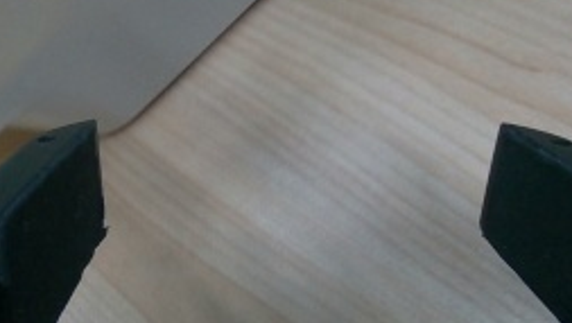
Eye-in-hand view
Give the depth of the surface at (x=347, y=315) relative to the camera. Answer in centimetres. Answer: 13.0
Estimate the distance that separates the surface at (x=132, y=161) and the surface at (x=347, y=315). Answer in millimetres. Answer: 77
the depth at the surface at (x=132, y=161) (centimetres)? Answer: 15.1
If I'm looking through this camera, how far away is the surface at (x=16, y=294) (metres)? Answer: 0.063
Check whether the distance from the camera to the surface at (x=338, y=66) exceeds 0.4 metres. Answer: No.
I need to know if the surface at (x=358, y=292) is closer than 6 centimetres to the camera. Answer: No.
